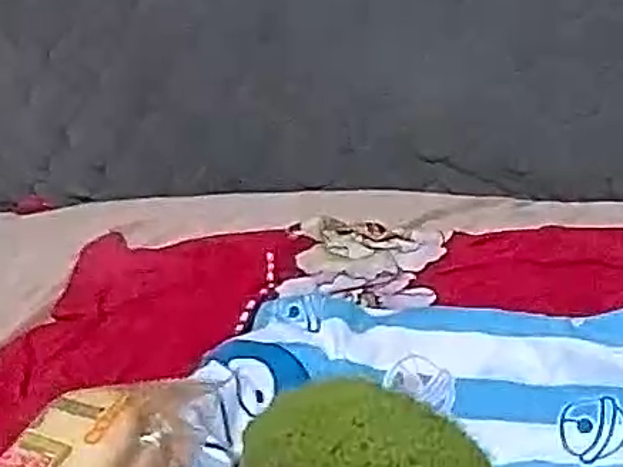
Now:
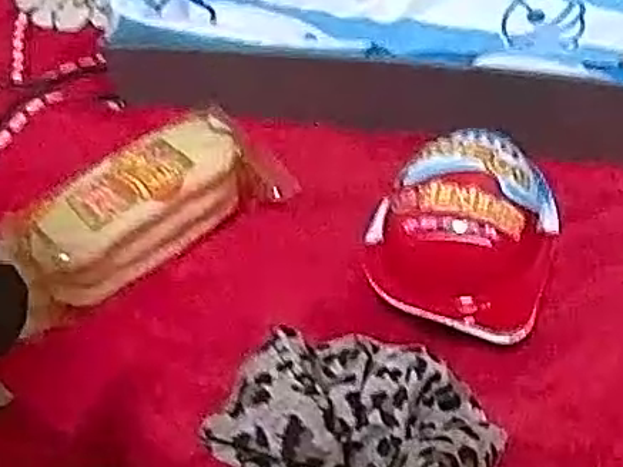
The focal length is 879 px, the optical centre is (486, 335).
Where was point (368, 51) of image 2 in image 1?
out of view
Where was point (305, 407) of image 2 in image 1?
out of view
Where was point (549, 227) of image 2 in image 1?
out of view
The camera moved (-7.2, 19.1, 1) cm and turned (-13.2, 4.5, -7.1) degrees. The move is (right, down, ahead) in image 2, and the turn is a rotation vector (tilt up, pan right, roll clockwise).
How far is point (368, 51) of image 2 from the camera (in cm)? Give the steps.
In image 1: out of view, so can't triangulate
Estimated depth ~ 29.4 cm
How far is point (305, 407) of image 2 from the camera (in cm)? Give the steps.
In image 1: out of view, so can't triangulate
Estimated depth ~ 18.2 cm
